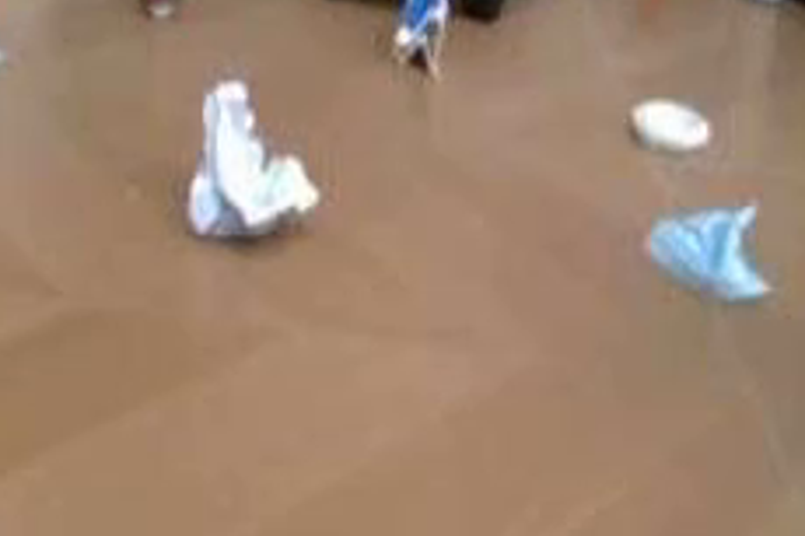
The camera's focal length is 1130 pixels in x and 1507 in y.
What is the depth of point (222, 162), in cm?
111.3
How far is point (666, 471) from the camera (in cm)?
91.1
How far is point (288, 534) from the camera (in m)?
0.81
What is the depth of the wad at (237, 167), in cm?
119.6
